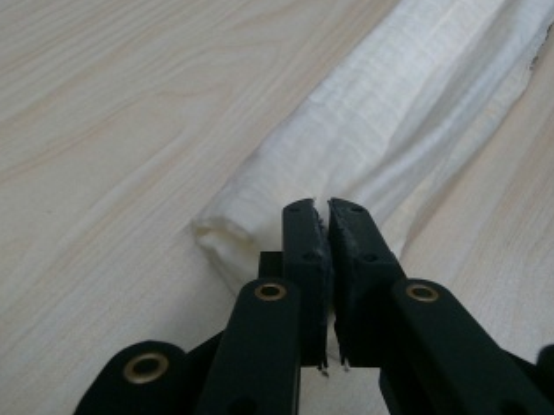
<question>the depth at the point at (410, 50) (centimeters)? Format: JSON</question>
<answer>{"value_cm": 16.9}</answer>
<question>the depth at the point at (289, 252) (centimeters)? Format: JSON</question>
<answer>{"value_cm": 8.1}</answer>
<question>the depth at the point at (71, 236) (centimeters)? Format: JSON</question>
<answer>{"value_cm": 14.5}</answer>
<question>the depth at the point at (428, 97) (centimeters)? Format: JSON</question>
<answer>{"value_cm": 16.1}</answer>
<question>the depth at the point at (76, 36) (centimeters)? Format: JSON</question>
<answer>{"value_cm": 19.1}</answer>
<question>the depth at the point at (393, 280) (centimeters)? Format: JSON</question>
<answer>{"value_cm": 7.5}</answer>
